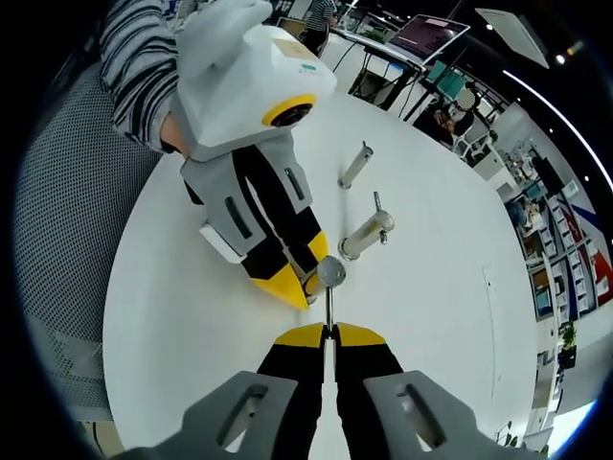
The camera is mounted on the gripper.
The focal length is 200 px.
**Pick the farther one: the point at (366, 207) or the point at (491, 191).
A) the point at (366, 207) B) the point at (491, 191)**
B

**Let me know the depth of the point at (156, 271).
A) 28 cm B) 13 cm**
B

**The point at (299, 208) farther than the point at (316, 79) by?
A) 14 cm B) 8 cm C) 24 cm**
B

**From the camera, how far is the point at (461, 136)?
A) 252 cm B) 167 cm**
B

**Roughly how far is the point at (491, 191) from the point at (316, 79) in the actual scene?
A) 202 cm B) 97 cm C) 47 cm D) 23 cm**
B

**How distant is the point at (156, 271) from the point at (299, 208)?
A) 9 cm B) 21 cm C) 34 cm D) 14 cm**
D

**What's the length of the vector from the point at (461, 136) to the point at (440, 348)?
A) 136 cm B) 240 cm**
B

